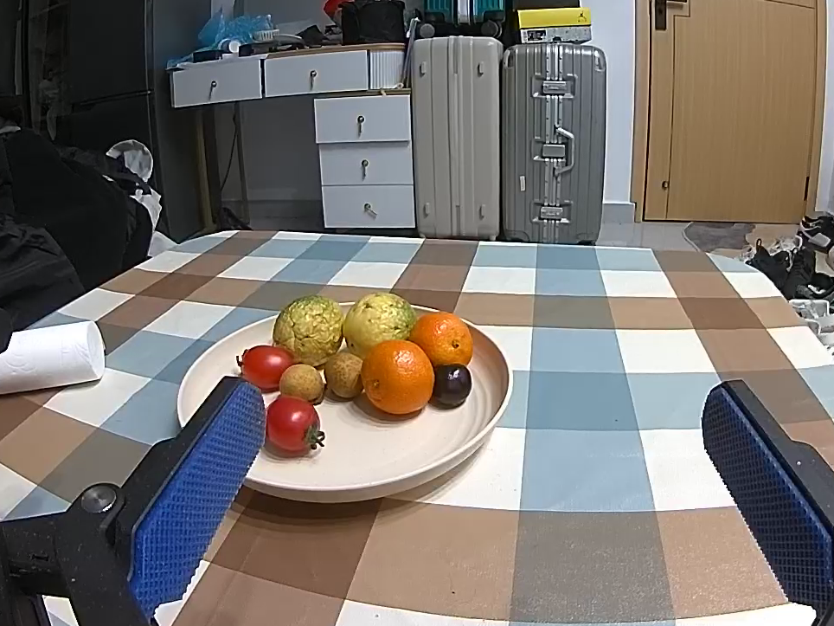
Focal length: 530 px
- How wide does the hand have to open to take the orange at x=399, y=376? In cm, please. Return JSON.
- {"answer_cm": 3.9}
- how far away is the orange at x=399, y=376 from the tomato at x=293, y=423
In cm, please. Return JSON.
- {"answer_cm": 6.2}
